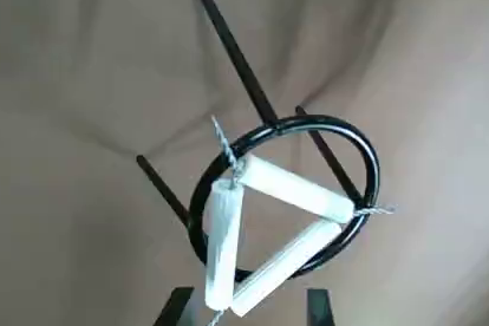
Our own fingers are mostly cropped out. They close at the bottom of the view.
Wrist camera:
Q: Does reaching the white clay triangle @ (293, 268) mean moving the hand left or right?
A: right
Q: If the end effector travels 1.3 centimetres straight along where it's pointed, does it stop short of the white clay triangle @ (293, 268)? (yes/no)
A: yes
